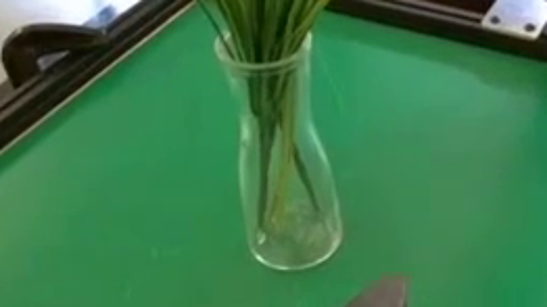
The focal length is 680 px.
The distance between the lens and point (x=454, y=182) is 46.0 cm.
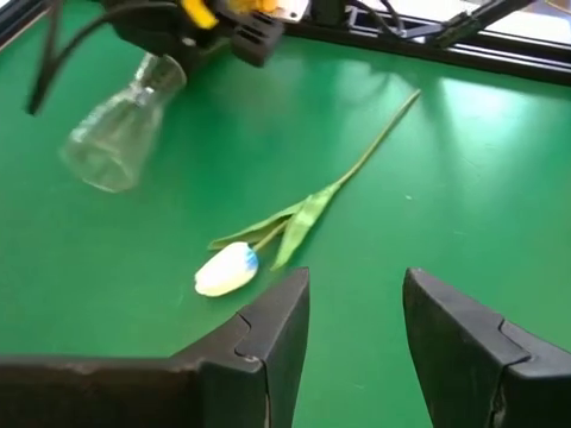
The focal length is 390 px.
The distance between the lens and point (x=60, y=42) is 48.4 cm.
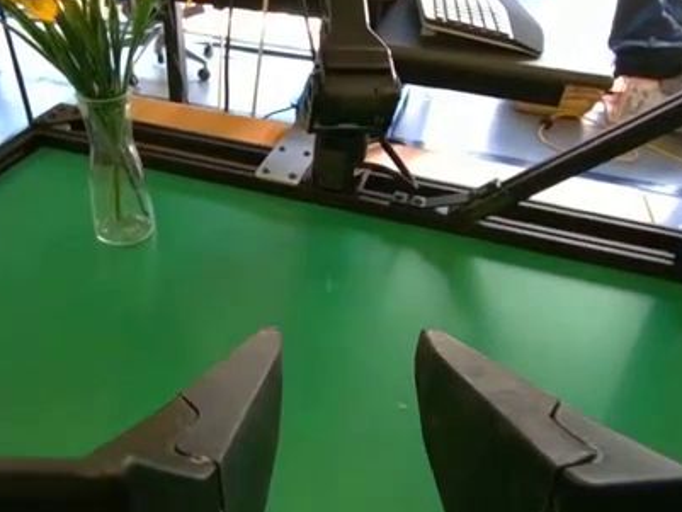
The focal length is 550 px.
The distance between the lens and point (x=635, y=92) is 296.4 cm.
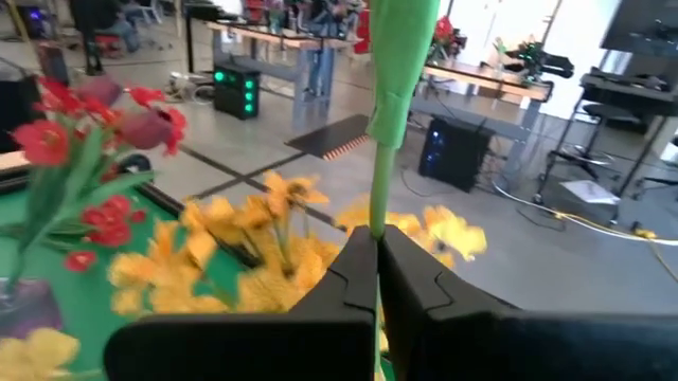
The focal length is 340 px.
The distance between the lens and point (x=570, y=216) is 274.0 cm.
